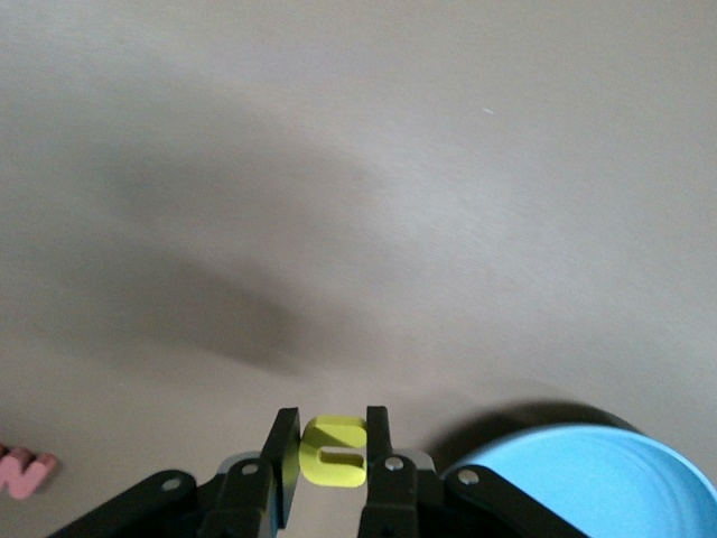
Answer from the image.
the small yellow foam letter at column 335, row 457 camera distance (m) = 0.146
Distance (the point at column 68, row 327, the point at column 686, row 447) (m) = 0.353
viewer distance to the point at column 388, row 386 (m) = 0.237
